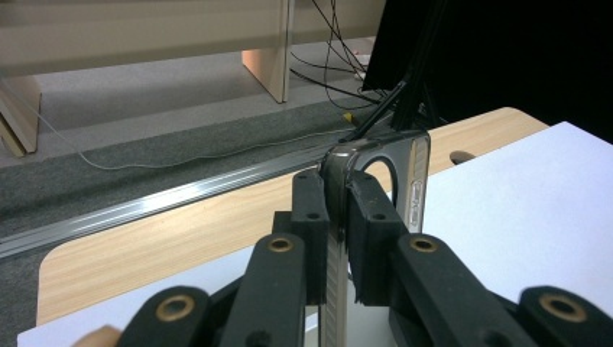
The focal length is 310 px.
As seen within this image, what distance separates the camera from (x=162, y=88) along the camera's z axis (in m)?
1.829

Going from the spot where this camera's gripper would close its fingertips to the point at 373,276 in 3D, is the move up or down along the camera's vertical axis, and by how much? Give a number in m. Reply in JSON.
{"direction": "down", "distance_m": 0.019}

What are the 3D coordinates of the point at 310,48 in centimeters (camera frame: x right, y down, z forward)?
(2.8, -94.5, 236.4)

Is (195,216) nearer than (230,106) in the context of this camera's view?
Yes

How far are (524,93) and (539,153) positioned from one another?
2.572 ft

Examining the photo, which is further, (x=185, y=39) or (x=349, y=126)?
(x=349, y=126)

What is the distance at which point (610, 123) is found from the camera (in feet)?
2.995

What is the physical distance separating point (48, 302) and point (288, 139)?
1.326m

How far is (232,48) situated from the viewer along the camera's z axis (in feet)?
4.886

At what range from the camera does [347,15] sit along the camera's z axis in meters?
1.588

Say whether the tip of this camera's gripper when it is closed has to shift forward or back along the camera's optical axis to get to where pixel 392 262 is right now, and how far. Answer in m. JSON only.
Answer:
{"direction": "back", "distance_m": 0.040}

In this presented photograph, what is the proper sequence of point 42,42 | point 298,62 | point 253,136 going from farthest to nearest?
point 298,62 → point 253,136 → point 42,42

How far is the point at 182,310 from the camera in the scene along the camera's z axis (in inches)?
2.21

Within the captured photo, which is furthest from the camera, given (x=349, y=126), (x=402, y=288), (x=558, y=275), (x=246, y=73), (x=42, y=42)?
(x=246, y=73)

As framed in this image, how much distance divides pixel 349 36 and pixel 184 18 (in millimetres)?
830

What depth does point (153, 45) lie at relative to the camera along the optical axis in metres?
1.330

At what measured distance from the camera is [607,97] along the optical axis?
0.903 m

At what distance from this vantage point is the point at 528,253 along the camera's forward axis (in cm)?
34.3

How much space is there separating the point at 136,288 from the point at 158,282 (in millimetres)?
35

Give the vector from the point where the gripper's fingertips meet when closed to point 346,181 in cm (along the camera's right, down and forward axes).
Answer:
(0.3, -0.5, -1.7)

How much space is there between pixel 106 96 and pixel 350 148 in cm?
202.1

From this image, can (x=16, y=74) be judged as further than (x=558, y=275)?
Yes

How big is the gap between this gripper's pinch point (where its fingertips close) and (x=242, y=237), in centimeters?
26.0

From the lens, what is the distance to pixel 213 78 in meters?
1.962

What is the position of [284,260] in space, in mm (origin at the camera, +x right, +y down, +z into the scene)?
(-5, 18, 66)

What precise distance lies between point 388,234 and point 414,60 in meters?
1.501

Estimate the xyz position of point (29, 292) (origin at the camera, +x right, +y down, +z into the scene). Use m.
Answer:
(-0.830, 0.358, 0.935)
